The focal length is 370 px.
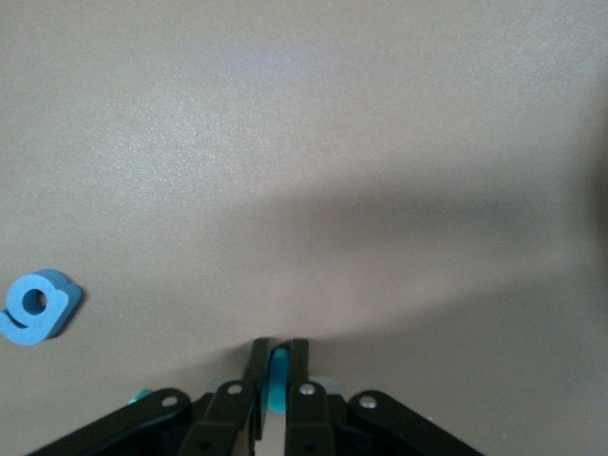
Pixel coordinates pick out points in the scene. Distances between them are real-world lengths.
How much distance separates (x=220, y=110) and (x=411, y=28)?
0.080m

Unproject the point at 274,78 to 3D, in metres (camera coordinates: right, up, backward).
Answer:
(-0.013, 0.059, -0.144)

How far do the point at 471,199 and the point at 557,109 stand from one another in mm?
46

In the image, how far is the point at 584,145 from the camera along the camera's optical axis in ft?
0.463

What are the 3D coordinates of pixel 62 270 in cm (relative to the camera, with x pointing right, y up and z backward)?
(-10.6, -1.8, -15.8)

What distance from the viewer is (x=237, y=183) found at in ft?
0.491

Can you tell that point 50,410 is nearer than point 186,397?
No

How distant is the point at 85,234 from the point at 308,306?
100 mm

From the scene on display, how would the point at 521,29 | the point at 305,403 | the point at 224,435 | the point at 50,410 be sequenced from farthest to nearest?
the point at 50,410 > the point at 521,29 > the point at 305,403 > the point at 224,435

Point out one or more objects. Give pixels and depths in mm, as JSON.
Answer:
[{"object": "teal letter", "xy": [277, 378], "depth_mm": 150}]

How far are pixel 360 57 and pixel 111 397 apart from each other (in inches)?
7.13

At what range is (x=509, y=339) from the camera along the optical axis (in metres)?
0.153

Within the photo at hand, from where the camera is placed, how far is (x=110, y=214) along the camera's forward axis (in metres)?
0.154

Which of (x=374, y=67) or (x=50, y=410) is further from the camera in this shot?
(x=50, y=410)

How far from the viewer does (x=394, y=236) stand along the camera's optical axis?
0.490 ft

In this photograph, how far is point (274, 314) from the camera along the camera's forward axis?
6.14 inches

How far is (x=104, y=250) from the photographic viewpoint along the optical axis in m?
0.156

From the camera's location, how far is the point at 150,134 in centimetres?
14.9
